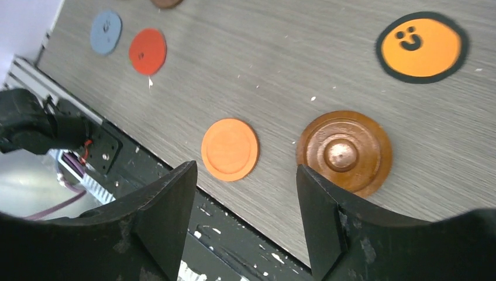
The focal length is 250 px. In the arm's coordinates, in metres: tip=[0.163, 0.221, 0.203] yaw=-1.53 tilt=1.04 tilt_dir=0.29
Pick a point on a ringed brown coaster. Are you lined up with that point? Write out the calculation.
Ringed brown coaster: pixel (343, 147)
Spot straight below the gripper: (305, 169)
Gap right in the image ≈ 0.047 m
Gap up in the image ≈ 0.026 m
Image right, in the arm's axes = (cos(yaw), sin(yaw)) = (cos(-1.53), sin(-1.53)) = (0.041, -0.999)
Image up, in the arm's axes = (-sin(yaw), cos(yaw)) = (0.999, 0.041)
Move = gap right × image right + gap up × image up = 0.047 × (0.041, -0.999) + 0.026 × (0.999, 0.041) = (0.028, -0.046) m
Goal = tip + move = (0.163, 0.221) + (0.028, -0.046) = (0.191, 0.175) m
Length of the move = √(0.028² + (-0.046)²) = 0.054 m
Lined up (within 0.02 m)? 0.054 ≥ 0.02, so no
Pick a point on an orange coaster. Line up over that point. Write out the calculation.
Orange coaster: pixel (230, 143)
Spot straight below the gripper: (305, 169)
Gap right in the image ≈ -0.105 m
Gap up in the image ≈ 0.036 m
Image right, in the arm's axes = (cos(yaw), sin(yaw)) = (cos(-1.53), sin(-1.53)) = (0.041, -0.999)
Image up, in the arm's axes = (-sin(yaw), cos(yaw)) = (0.999, 0.041)
Move = gap right × image right + gap up × image up = -0.105 × (0.041, -0.999) + 0.036 × (0.999, 0.041) = (0.032, 0.106) m
Goal = tip + move = (0.163, 0.221) + (0.032, 0.106) = (0.195, 0.327) m
Length of the move = √(0.032² + 0.106²) = 0.111 m
Lined up to begin with (within 0.02 m)? 0.111 ≥ 0.02, so no
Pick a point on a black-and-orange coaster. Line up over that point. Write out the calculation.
Black-and-orange coaster: pixel (422, 42)
Spot straight below the gripper: (305, 169)
Gap right in the image ≈ 0.136 m
Gap up in the image ≈ 0.145 m
Image right, in the arm's axes = (cos(yaw), sin(yaw)) = (cos(-1.53), sin(-1.53)) = (0.041, -0.999)
Image up, in the arm's axes = (-sin(yaw), cos(yaw)) = (0.999, 0.041)
Move = gap right × image right + gap up × image up = 0.136 × (0.041, -0.999) + 0.145 × (0.999, 0.041) = (0.150, -0.130) m
Goal = tip + move = (0.163, 0.221) + (0.150, -0.130) = (0.313, 0.091) m
Length of the move = √(0.150² + (-0.130)²) = 0.198 m
Lined up to begin with (within 0.02 m)? 0.198 ≥ 0.02, so no
